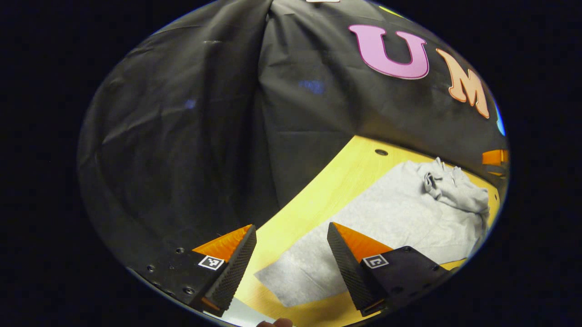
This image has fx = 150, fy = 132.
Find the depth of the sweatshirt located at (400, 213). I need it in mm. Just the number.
213
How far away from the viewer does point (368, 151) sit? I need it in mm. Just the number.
477
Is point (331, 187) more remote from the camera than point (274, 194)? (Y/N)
N.
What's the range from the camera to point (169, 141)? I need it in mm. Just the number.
268
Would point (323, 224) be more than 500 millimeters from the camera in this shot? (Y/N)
N.
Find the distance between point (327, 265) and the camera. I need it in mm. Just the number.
150
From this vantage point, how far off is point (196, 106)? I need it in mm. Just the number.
300
